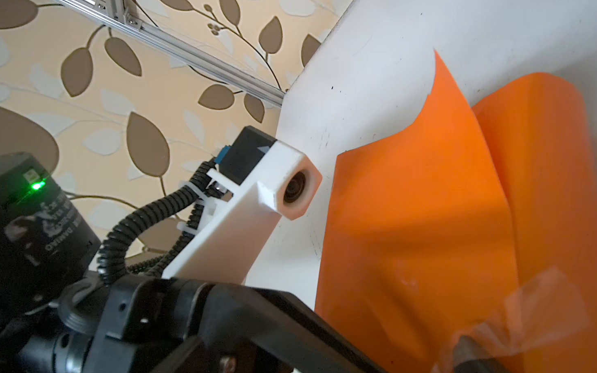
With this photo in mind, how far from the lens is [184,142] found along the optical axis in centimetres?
73.8

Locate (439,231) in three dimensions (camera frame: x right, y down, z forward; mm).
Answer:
(62, 19, 113)

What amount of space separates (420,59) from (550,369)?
27.3cm

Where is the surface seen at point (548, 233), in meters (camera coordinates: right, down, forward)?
(0.088, 0.016, 0.086)

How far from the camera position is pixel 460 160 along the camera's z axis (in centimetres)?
11.1

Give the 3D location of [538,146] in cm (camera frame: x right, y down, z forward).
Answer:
(9.2, -1.4, 9.5)

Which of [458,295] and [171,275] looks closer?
[458,295]

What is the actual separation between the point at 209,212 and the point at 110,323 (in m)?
0.068

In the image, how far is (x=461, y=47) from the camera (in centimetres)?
22.6

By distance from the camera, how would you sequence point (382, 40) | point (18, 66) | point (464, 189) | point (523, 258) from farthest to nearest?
point (18, 66) → point (382, 40) → point (464, 189) → point (523, 258)

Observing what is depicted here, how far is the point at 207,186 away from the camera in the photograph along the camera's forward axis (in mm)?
170

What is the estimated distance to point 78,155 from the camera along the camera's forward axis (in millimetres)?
643

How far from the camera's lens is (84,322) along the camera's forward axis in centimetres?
13.2

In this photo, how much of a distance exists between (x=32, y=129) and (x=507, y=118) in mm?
808

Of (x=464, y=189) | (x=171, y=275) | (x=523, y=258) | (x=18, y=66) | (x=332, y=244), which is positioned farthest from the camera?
(x=18, y=66)

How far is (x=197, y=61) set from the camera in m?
0.780

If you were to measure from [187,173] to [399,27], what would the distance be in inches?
22.86

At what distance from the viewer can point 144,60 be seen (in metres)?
0.745

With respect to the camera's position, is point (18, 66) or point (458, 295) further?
point (18, 66)

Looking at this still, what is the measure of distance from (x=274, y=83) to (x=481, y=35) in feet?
2.192

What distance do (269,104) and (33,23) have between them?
52.1 centimetres

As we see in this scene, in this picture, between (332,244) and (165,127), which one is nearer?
(332,244)

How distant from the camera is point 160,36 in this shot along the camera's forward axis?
0.745 m
